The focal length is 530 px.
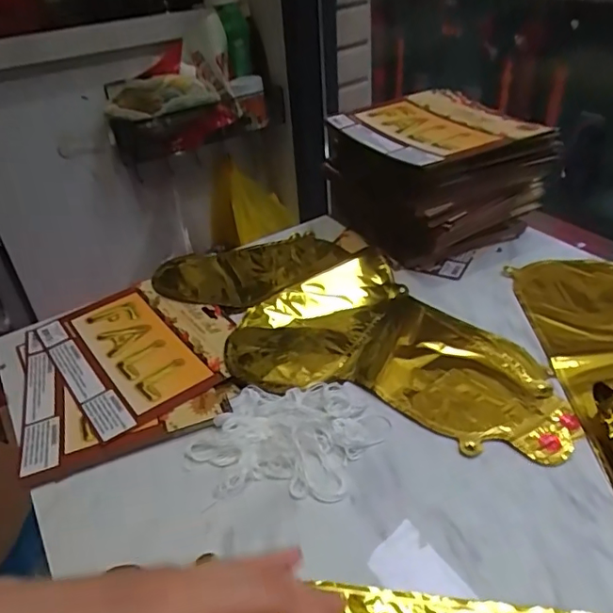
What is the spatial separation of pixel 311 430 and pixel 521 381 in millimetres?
184

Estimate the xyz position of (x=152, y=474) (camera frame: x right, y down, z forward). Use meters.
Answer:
(-0.119, 0.129, 0.410)

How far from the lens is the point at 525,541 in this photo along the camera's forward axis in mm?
347

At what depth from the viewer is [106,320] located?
0.547 m

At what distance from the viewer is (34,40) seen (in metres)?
0.840

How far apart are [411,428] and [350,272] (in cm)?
21.0

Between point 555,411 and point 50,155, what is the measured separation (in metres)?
0.961

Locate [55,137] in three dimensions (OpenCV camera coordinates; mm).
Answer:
(-462, -311, 969)

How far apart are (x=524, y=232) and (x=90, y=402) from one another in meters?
0.514

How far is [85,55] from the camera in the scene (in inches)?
36.05

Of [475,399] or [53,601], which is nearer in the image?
[53,601]

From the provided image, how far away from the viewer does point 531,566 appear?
1.094ft

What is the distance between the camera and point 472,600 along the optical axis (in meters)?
0.322

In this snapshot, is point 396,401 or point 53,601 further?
point 396,401

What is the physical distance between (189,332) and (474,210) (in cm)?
32.3

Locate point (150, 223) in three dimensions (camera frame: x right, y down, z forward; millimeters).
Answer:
(-337, -178, 1140)

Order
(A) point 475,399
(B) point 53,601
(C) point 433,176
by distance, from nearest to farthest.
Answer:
(B) point 53,601 → (A) point 475,399 → (C) point 433,176

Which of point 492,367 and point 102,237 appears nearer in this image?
point 492,367

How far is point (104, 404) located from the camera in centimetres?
45.4

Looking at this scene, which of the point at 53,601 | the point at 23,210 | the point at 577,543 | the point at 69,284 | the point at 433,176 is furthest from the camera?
the point at 69,284

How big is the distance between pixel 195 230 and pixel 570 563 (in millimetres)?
1031

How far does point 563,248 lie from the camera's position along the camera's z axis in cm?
62.6

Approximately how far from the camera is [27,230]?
3.680 ft
